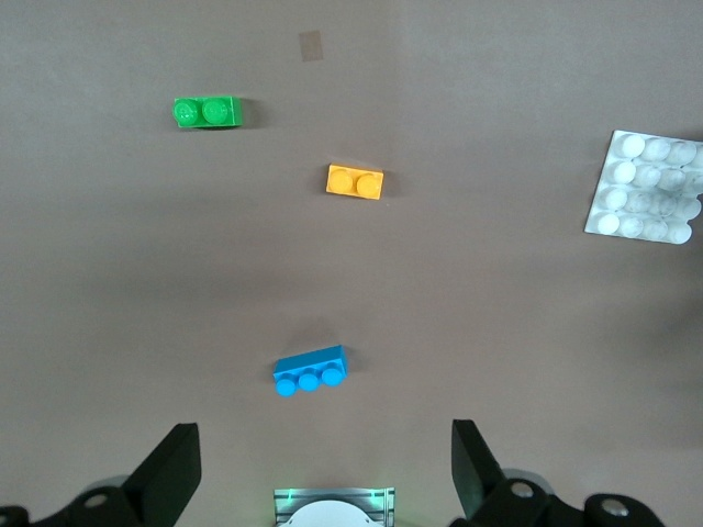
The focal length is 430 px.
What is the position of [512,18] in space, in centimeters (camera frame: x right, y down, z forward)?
(17.5, -27.8, 46.9)

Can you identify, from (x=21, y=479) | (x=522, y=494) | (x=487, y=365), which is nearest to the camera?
(x=522, y=494)

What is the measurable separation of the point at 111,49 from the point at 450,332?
1.776 feet

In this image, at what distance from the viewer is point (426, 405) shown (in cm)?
63.3

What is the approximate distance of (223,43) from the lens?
47.5 centimetres

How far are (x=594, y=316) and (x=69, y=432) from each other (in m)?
0.791

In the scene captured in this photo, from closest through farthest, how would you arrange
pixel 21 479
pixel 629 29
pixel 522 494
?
pixel 522 494
pixel 629 29
pixel 21 479

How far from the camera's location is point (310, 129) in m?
0.506

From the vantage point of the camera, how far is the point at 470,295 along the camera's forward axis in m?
0.577

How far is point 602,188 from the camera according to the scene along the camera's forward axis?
526mm

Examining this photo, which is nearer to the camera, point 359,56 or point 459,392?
point 359,56

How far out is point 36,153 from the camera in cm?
51.0

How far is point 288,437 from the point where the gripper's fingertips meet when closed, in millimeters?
533

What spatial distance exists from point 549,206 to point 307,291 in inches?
13.08

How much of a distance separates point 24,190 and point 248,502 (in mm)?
561

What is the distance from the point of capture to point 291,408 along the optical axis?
2.080ft

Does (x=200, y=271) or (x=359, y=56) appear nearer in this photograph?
(x=359, y=56)

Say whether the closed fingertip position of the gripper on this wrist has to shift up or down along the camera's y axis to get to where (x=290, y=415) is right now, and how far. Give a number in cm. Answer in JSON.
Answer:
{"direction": "down", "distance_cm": 15.9}

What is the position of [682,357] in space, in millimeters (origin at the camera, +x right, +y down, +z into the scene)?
(474, 129, 610)

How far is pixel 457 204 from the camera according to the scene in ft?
1.761

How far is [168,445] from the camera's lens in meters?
0.131

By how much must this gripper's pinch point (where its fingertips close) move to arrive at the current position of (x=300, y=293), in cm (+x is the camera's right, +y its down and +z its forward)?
(-6.3, -2.8, 40.9)

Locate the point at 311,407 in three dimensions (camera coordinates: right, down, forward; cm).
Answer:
(-6.5, 20.8, 63.3)

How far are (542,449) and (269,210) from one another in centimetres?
55.2

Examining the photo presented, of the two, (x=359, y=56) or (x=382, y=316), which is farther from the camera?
(x=382, y=316)

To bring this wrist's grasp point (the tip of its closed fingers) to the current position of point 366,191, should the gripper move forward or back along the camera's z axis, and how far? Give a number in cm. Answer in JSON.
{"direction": "forward", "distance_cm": 31.5}

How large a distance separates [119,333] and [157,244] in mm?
148
